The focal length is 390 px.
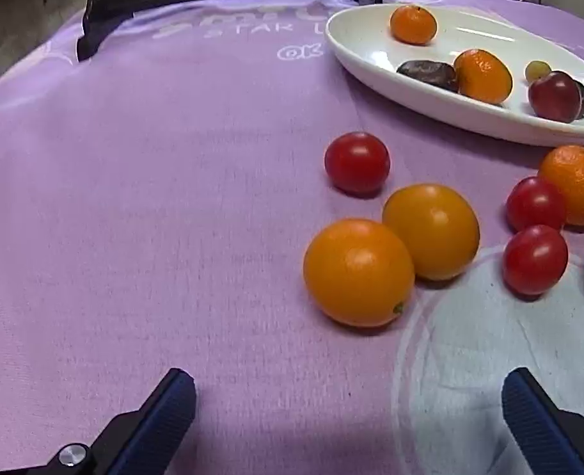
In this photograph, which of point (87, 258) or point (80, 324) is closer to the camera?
point (80, 324)

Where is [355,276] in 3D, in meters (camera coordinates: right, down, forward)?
(0.020, 0.012, 0.124)

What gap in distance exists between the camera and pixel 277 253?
0.166 m

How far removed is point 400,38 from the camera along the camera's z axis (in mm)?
329

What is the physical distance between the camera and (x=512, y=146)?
0.721ft

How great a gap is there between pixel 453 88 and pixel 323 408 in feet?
0.697

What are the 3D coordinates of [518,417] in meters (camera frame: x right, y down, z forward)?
(0.063, 0.051, 0.089)

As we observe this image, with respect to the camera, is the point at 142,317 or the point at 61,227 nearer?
the point at 142,317

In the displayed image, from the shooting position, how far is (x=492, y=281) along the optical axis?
0.496ft

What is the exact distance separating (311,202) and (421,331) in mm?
81

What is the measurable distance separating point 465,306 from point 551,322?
39mm

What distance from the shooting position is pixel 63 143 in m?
0.240

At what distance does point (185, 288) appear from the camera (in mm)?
157

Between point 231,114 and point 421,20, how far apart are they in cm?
20.7

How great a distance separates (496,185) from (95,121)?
26.9 centimetres

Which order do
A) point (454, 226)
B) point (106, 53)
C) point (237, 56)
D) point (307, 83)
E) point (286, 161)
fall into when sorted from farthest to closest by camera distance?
point (106, 53), point (237, 56), point (307, 83), point (286, 161), point (454, 226)

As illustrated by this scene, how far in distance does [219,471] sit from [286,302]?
6.8 cm

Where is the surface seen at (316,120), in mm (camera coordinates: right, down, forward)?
(14, -73, 237)

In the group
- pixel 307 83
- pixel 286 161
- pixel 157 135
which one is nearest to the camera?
pixel 286 161

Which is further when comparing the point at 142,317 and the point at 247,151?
the point at 247,151

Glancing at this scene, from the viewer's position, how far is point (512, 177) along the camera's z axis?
0.651 ft

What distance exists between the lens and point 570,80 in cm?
20.9

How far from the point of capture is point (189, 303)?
15.1 cm
